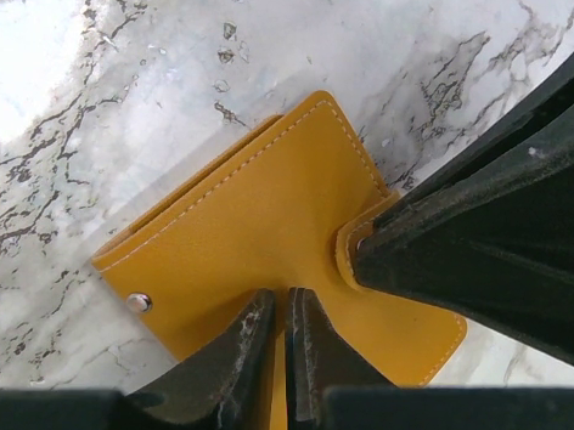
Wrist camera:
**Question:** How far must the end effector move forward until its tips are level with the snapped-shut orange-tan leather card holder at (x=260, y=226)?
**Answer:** 15 millimeters.

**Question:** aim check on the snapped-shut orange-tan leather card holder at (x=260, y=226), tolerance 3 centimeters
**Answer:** Yes.

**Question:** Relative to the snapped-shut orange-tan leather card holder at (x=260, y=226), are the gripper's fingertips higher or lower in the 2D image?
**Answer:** Lower.

